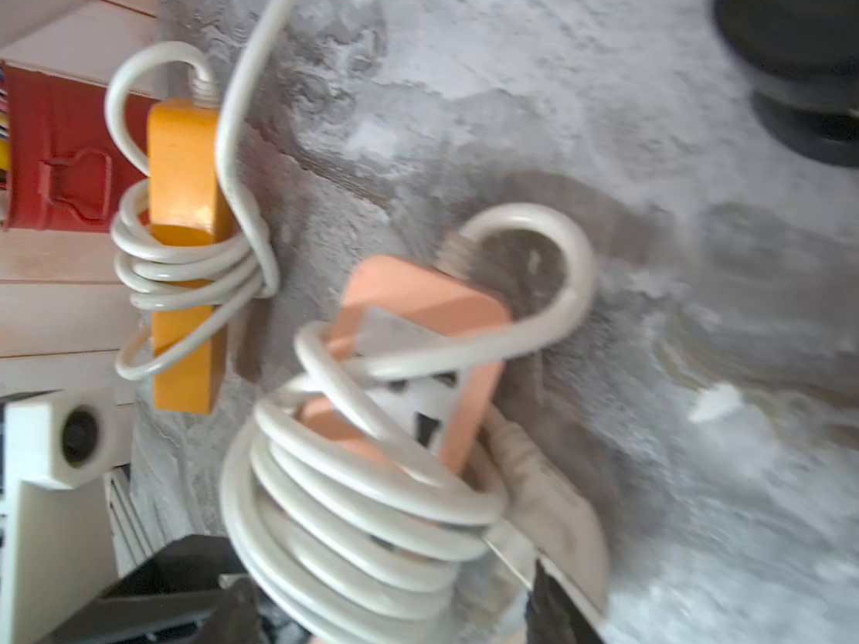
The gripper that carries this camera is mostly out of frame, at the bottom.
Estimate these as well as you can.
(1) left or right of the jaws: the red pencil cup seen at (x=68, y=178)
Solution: Left.
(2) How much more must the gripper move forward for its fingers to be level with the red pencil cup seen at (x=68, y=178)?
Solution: 0.245 m.
